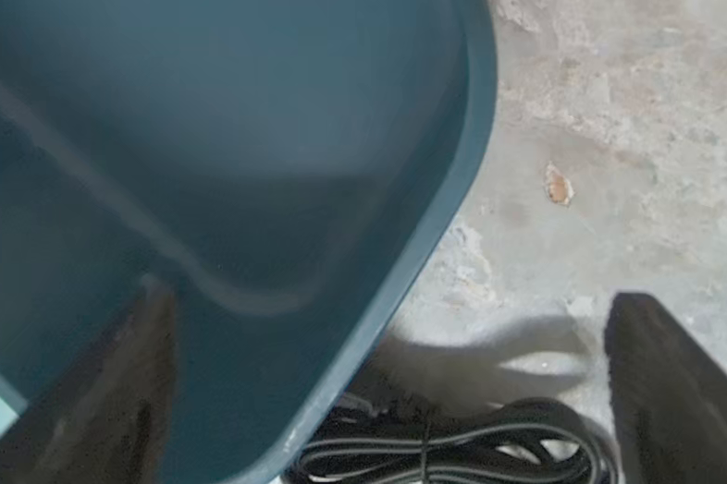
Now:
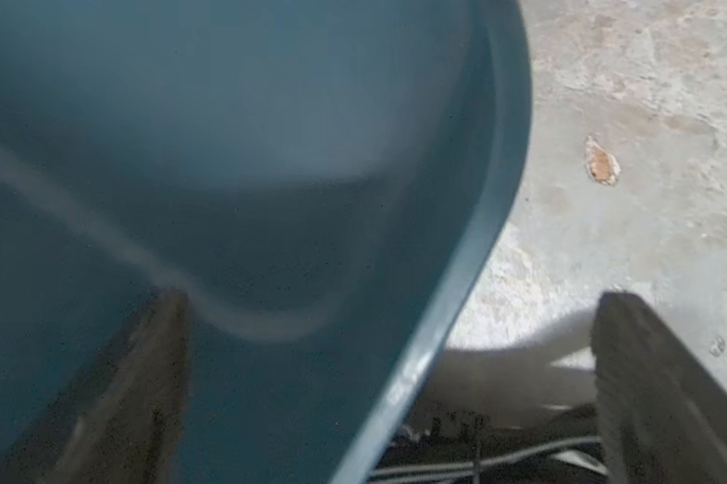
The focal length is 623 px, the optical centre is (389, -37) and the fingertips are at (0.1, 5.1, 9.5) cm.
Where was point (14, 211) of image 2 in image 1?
[42, 172]
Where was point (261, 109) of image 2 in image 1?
[270, 106]
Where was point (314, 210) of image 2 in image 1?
[307, 200]
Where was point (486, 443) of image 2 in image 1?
[435, 426]
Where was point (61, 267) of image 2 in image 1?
[78, 226]
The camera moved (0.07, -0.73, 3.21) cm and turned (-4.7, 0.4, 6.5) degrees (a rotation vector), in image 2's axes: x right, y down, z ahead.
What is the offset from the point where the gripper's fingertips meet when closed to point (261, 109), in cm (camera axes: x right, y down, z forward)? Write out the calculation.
In image 1: (270, 106)
Lens distortion: small
With the camera's turn undone = (270, 106) rotated by (4.7, -0.4, -6.5) degrees = (281, 66)
Disparity in y = 66 - 109 = -43 px
Pixels from centre = 66 - (-37) = 103 px
Depth = (focal length * move down - pixels from centre * move ahead) / disparity = (623 * (-0.73) - 103 * 3.21) / (-43) = (-454.79 - 330.63) / (-43) = -785.42 / (-43) = 18.3 cm
Right of the camera ≈ -3.8 cm
Down from the camera ≈ 4.0 cm
From the fingertips = (right, down, depth) - fingertips = (-3.8, 4.0, 18.3) - (0.1, 5.1, 9.5) = (-3.9, -1.1, 8.8) cm
If I closed now, would that point be between the fingertips? no
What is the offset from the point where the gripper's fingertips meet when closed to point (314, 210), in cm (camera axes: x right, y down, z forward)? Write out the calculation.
In image 1: (307, 200)
Lens distortion: small
With the camera's turn undone = (307, 200) rotated by (4.7, -0.4, -6.5) degrees = (329, 151)
Disparity in y = 151 - 210 = -59 px
Pixels from centre = 151 - (-37) = 188 px
Depth = (focal length * move down - pixels from centre * move ahead) / disparity = (623 * (-0.73) - 188 * 3.21) / (-59) = (-454.79 - 603.48) / (-59) = -1058.27 / (-59) = 17.9 cm
Right of the camera ≈ -2.1 cm
Down from the camera ≈ 6.6 cm
From the fingertips = (right, down, depth) - fingertips = (-2.1, 6.6, 17.9) - (0.1, 5.1, 9.5) = (-2.2, 1.5, 8.4) cm
If I closed now, would that point be between the fingertips? no
